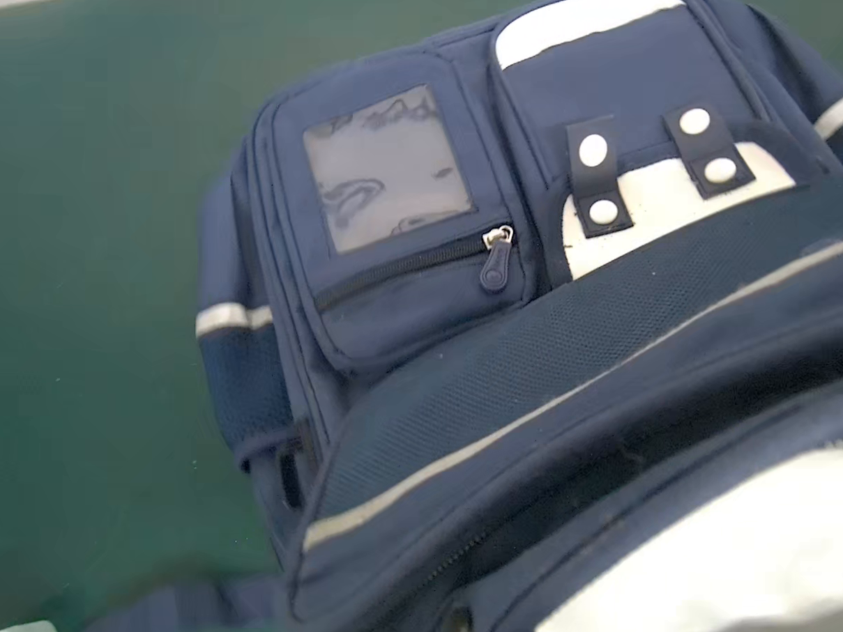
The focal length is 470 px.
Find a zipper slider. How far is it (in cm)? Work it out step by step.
Position in the image: (498, 238)
Endpoints: (490, 292), (499, 225)
Size in pixels = sqrt((499 - 490)^2 + (292 - 225)^2) = 68 px
Physical size: about 3.3 cm
Depth = focal length * physical size / size in pixels = 470 * 3.3 / 68 = 22.8 cm
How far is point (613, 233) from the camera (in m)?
0.22
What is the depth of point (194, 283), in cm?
29.2
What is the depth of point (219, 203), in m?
0.30
